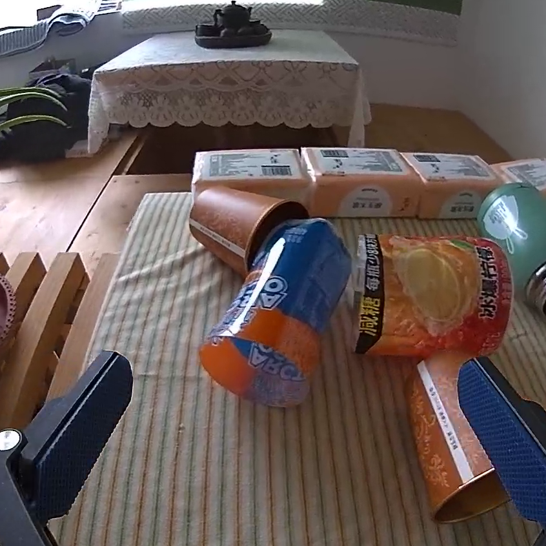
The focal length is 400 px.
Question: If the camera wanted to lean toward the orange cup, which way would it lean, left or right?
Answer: Right

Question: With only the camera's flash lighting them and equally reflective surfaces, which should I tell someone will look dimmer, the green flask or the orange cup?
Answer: The green flask

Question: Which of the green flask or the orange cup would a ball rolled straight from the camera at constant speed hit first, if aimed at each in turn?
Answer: The orange cup

